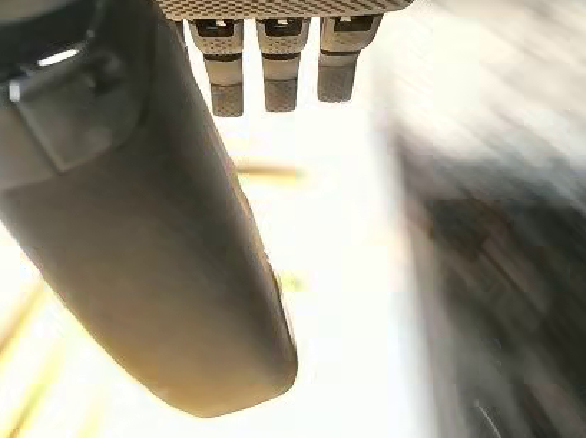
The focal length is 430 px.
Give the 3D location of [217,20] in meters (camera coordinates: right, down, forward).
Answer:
(-0.019, -0.049, 0.102)

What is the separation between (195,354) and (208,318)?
1.0 cm

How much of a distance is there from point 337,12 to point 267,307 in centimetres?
6.4

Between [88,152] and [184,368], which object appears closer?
[88,152]

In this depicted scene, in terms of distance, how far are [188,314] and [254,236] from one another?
2.0cm

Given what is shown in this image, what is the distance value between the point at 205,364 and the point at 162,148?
0.049 metres

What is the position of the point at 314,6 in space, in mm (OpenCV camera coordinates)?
(4, -43, 86)

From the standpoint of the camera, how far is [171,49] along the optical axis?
0.058 m

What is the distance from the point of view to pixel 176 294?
0.233 feet

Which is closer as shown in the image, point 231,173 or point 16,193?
point 16,193

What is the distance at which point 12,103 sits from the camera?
0.152ft

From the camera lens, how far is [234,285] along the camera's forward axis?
0.079 metres

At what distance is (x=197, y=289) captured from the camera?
0.238ft

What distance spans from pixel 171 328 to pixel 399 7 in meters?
0.078

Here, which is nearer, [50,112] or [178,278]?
[50,112]

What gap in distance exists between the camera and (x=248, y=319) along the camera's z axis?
0.282 feet

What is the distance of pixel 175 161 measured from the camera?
0.195 feet

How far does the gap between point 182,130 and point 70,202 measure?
18mm

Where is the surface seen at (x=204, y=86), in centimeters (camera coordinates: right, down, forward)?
(-4.3, -6.4, 20.2)

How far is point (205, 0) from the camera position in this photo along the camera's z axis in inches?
2.92

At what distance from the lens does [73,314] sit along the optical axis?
0.072 m
